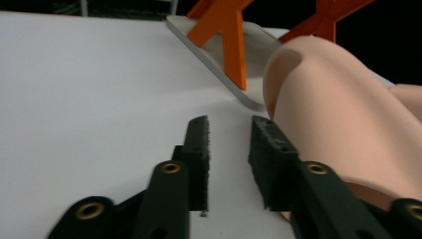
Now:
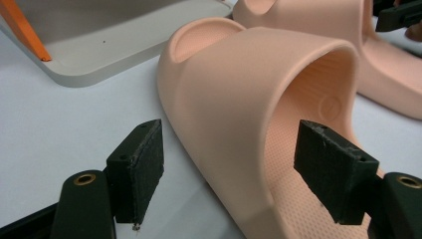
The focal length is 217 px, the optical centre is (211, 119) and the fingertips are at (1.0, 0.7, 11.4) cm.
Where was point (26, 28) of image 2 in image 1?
[243, 70]
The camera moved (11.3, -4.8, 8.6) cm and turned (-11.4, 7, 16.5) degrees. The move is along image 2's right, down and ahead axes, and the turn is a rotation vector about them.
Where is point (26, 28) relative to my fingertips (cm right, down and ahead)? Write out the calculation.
In image 1: (243, 70)
Lens distortion: small
With the camera's turn undone = (243, 70) rotated by (11.4, -7, -16.5) degrees = (195, 19)
Disparity in x = 195 - 26 = 169 px
Pixels from centre = 195 - 211 = -16 px
Depth = (focal length * move right - pixels from centre * move ahead) / disparity = (217 * 11.3 - (-16) * 8.6) / 169 = (2452.1 - (-137.6)) / 169 = 2589.7 / 169 = 15.3 cm
Right of the camera ≈ -13.2 cm
Down from the camera ≈ -6.5 cm
From the fingertips = (right, down, depth) - fingertips = (-13.2, -6.5, 15.3) - (1.0, 0.7, 11.4) = (-14.2, -7.2, 3.9) cm
Between the fingers? no
